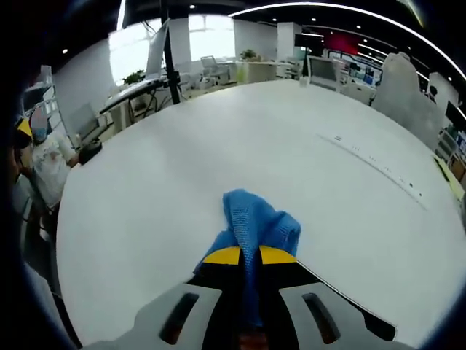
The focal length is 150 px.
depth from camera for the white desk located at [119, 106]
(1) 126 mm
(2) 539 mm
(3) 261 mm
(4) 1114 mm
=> (4) 1114 mm
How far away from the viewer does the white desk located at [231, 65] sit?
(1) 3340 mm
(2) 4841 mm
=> (1) 3340 mm
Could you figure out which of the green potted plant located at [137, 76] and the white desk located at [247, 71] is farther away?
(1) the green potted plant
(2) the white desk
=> (2) the white desk
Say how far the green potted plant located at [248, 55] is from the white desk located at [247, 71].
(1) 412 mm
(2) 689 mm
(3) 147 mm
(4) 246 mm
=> (2) 689 mm
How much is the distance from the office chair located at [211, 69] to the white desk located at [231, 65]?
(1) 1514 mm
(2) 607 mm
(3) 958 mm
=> (2) 607 mm
